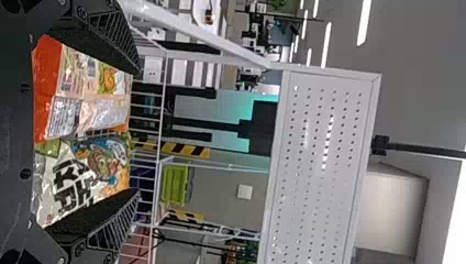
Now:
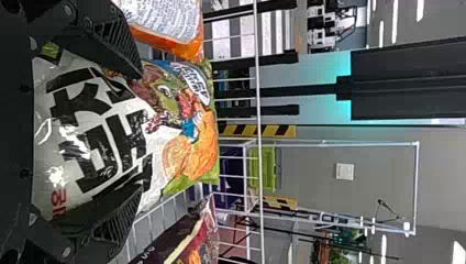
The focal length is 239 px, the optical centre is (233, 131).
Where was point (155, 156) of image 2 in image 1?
[94, 197]
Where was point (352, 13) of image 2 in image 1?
[278, 50]
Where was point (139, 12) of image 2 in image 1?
[96, 126]
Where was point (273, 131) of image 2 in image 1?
[189, 151]
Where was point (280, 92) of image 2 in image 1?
[196, 124]
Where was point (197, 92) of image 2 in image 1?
[119, 159]
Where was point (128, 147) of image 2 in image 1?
[82, 194]
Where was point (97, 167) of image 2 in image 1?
[68, 204]
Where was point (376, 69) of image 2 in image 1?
[268, 119]
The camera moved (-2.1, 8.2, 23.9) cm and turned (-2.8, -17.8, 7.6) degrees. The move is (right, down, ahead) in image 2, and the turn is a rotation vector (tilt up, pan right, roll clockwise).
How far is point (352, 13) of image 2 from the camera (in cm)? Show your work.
Same point in image 1: (278, 50)
Lens distortion: small
With the camera's turn undone = (278, 50) rotated by (2.8, 17.8, -7.6) degrees = (350, 16)
Disparity in y = 16 - 13 = 3 px, too small to triangulate
Estimated depth ≈ 816.4 cm
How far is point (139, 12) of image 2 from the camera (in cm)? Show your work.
Same point in image 1: (96, 126)
Lens distortion: small
With the camera's turn undone = (96, 126) rotated by (2.8, 17.8, -7.6) degrees = (182, 127)
Disparity in y = 127 - 12 = 115 px
Pixels from centre = 127 - 131 = -4 px
Depth = (focal length * move down - pixels from centre * move ahead) / disparity = (239 * 8.2 - (-4) * 23.9) / 115 = (1959.8 - (-95.6)) / 115 = 2055.4 / 115 = 17.9 cm
